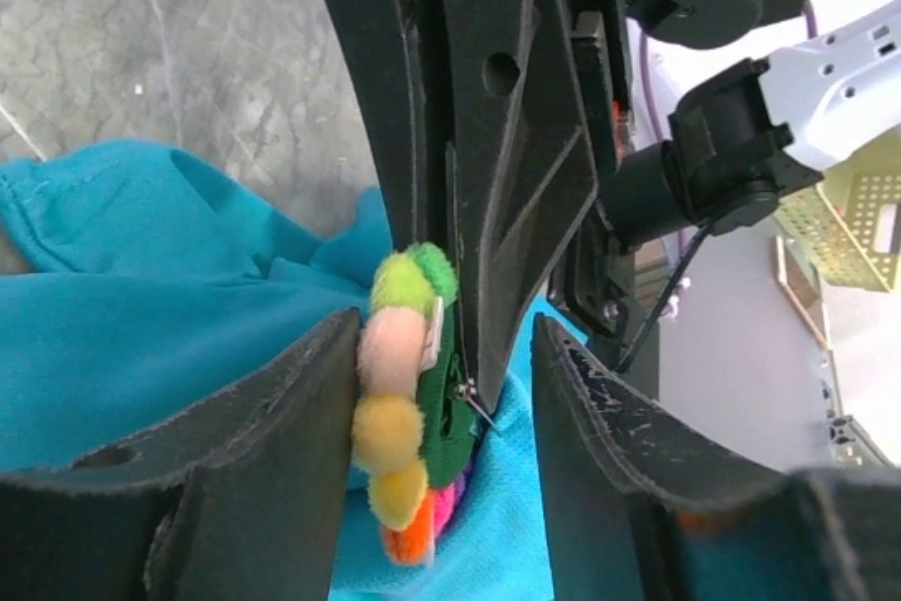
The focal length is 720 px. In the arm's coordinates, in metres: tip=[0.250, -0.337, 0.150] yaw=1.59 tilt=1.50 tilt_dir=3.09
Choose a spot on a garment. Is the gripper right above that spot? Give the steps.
Garment: pixel (0, 368)
Going straight down, the gripper lands at: (437, 331)
Error right in the image ≈ -0.058 m
Error up in the image ≈ -0.002 m
Image right, in the arm's axes = (cos(yaw), sin(yaw)) = (cos(1.59), sin(1.59)) = (-0.019, 1.000)
Image up, in the arm's axes = (-sin(yaw), cos(yaw)) = (-1.000, -0.019)
Move = error right × image right + error up × image up = -0.058 × (-0.019, 1.000) + (-0.002) × (-1.000, -0.019) = (0.003, -0.058) m
Goal = tip + move = (0.250, -0.337) + (0.003, -0.058) = (0.253, -0.395) m
Distance to move = √(0.003² + (-0.058)²) = 0.058 m
Lined up (within 0.02 m)? 0.058 ≥ 0.02, so no
